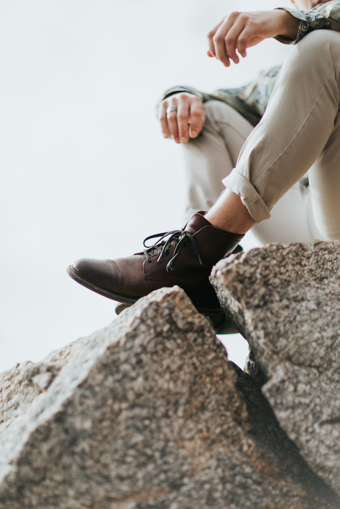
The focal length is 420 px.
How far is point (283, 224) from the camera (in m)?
0.90
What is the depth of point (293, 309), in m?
0.53
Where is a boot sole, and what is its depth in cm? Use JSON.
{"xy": [118, 297], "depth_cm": 69.8}
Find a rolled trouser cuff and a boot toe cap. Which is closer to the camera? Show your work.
Rolled trouser cuff: pixel (248, 196), depth ≈ 59.6 cm
Boot toe cap: pixel (98, 272), depth ≈ 67.9 cm
Comparison: 59.6 < 67.9
Answer: rolled trouser cuff
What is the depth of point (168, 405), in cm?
46.6
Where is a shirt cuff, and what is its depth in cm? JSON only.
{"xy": [305, 24], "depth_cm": 67.5}
